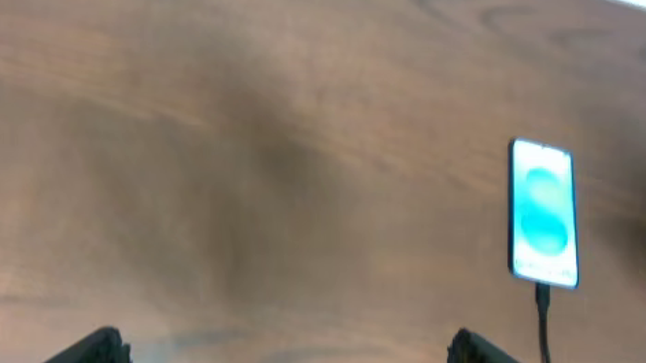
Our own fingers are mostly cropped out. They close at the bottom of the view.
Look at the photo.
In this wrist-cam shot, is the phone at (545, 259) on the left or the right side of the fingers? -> right
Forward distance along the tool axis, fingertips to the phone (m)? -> approximately 0.311 meters
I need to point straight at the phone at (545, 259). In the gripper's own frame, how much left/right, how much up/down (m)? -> right 0.261 meters, down 0.187 meters
